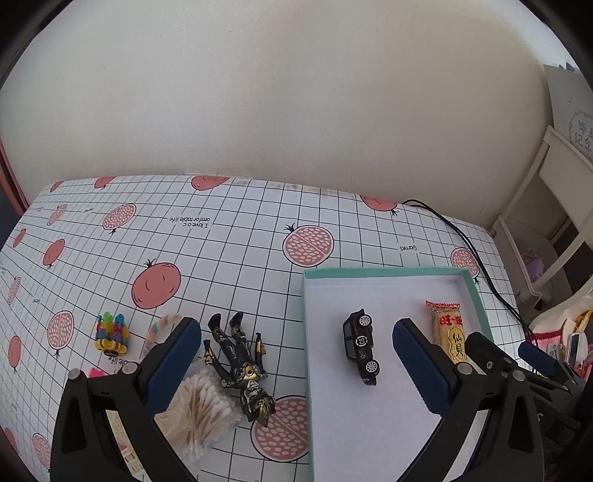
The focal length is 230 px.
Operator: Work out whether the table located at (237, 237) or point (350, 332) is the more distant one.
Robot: table located at (237, 237)
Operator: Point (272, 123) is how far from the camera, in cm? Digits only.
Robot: 32.4
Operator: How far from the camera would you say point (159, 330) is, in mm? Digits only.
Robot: 186
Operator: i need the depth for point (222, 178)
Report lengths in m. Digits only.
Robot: 0.350
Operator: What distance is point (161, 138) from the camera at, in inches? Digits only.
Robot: 13.5
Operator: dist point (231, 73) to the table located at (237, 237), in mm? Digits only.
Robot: 259
